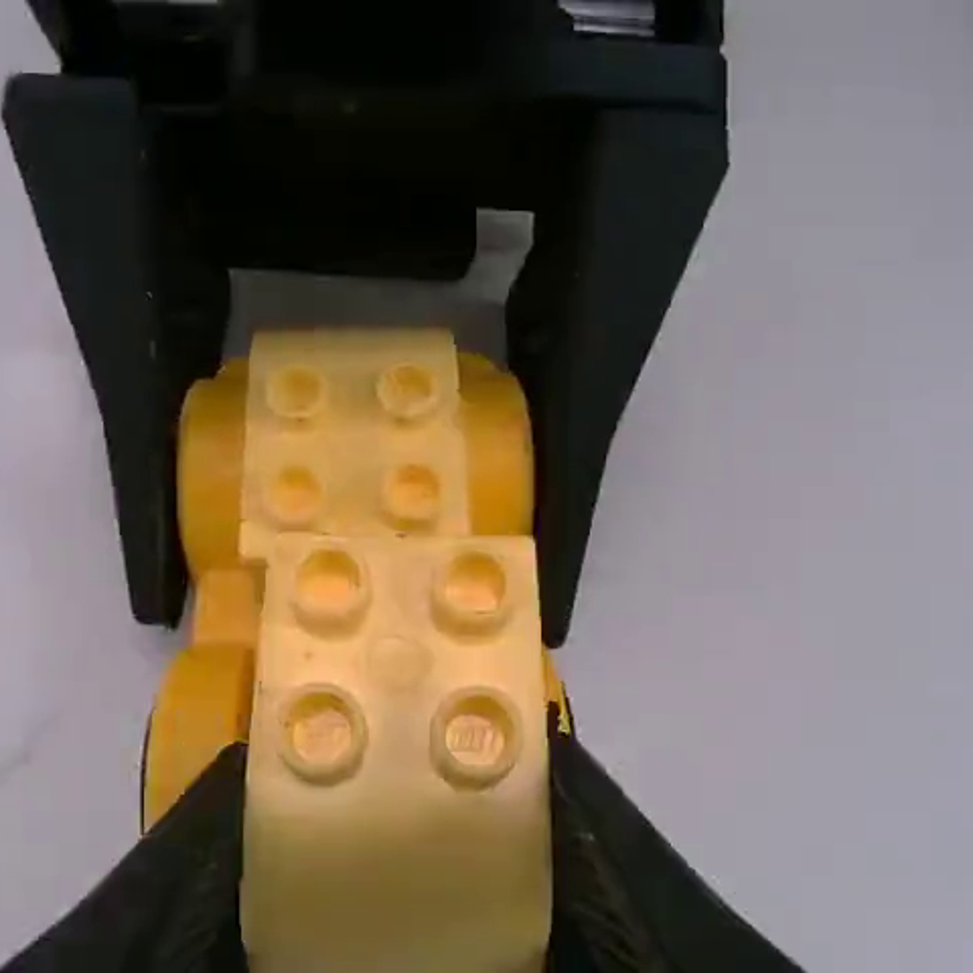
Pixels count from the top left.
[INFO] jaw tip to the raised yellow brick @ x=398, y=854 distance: 16 mm.
